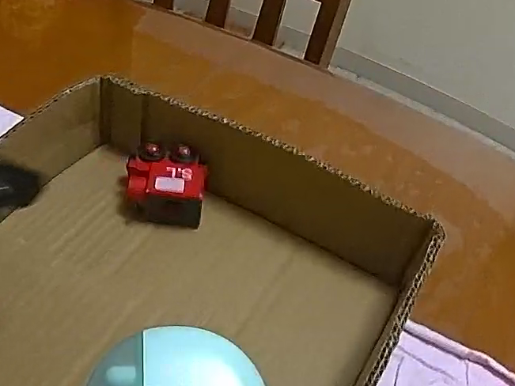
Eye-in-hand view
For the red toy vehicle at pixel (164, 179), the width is 2.0 inches.
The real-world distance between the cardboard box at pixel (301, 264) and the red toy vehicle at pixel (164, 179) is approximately 4.0 inches.
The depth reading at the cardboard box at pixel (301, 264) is 14.6 inches.
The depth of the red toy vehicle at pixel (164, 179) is 14.4 inches.
